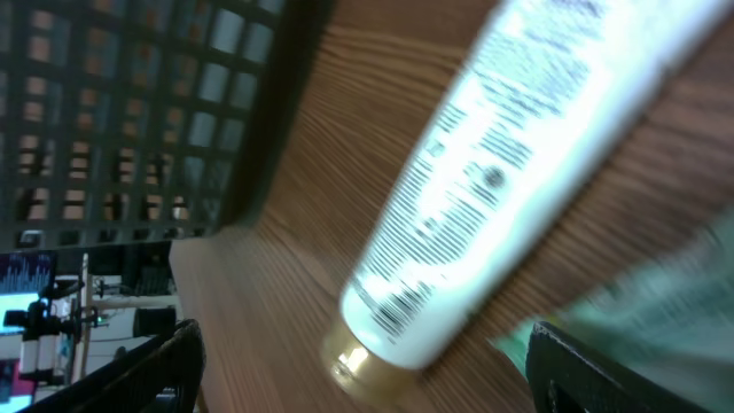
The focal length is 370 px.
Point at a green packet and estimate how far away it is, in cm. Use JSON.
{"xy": [654, 319], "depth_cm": 11.7}
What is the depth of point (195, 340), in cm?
9.2
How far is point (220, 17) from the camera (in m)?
0.24
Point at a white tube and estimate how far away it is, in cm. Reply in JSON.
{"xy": [571, 61], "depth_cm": 12.3}
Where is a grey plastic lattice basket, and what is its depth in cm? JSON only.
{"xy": [149, 84], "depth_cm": 24.1}
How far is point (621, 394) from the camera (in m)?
0.06
